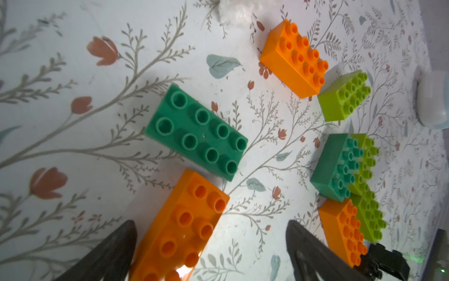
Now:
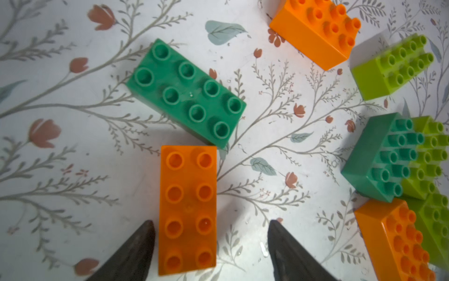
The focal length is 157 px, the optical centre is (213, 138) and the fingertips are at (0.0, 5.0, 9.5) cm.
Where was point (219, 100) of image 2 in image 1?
[227, 139]
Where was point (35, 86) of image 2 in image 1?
[32, 132]
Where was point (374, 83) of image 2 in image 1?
[334, 110]
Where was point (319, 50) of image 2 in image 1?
[298, 84]
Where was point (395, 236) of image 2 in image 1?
[344, 226]
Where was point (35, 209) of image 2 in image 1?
[46, 264]
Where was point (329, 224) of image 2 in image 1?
[302, 222]
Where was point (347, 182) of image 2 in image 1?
[314, 187]
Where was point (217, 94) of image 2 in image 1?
[227, 136]
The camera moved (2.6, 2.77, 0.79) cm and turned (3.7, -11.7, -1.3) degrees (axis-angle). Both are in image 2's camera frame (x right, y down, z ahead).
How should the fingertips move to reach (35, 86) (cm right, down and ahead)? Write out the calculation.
Same point in image 1: (32, 132)
Lens distortion: small
Corrected for the turn = (32, 132) rotated by (-3.7, 11.7, 1.3) degrees = (93, 139)
Disparity in x = 93 - 35 = 58 px
Pixels from centre = 93 - 213 = -120 px
Depth = (focal length · move right - pixels from centre · move ahead) / disparity = (157 · 2.6 - (-120) · 0.79) / 58 = (408.2 - (-94.8)) / 58 = 503 / 58 = 8.7 cm
Right of the camera ≈ -9.9 cm
Down from the camera ≈ -2.7 cm
From the fingertips = (right, down, depth) - fingertips = (-9.9, -2.7, 8.7) - (0.0, 5.0, 9.5) = (-9.9, -7.7, -0.8) cm
Would the fingertips close on that exact spot? no
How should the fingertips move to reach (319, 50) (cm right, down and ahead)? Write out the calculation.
Same point in image 1: (298, 84)
Lens distortion: small
Corrected for the turn = (298, 84) rotated by (-3.7, 11.7, 1.3) degrees = (344, 91)
Disparity in y = 91 - 50 = 41 px
Pixels from centre = 91 - 138 = -47 px
Depth = (focal length · move down - pixels from centre · move ahead) / disparity = (157 · 2.77 - (-47) · 0.79) / 41 = (434.89 - (-37.13)) / 41 = 472.02 / 41 = 11.5 cm
Right of the camera ≈ 7.8 cm
Down from the camera ≈ -6.1 cm
From the fingertips = (right, down, depth) - fingertips = (7.8, -6.1, 11.5) - (0.0, 5.0, 9.5) = (7.8, -11.1, 2.0) cm
Would the fingertips close on that exact spot? no
